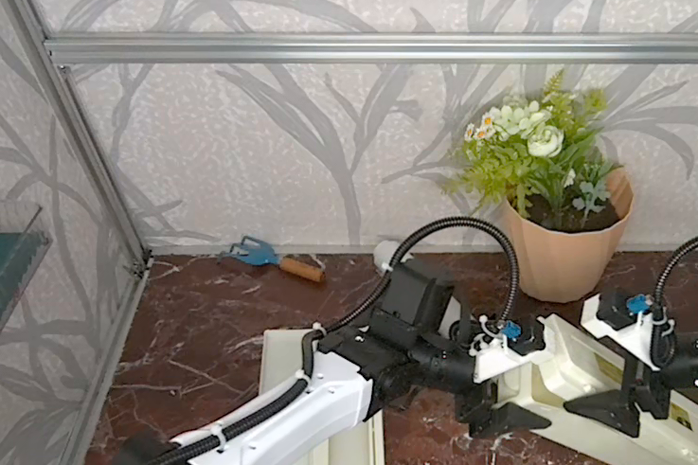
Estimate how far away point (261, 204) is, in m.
1.20
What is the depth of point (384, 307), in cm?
68.8
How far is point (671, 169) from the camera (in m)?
1.15
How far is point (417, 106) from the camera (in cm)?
105.6
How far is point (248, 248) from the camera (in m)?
1.25
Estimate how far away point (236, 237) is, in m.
1.25
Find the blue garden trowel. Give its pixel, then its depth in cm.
(247, 250), 124.4 cm
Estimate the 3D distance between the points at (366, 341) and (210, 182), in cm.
62.6
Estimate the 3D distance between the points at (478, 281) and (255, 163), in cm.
41.5
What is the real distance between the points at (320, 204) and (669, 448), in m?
0.69
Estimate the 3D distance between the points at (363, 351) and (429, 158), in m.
0.56
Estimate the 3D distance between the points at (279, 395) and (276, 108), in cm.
62.4
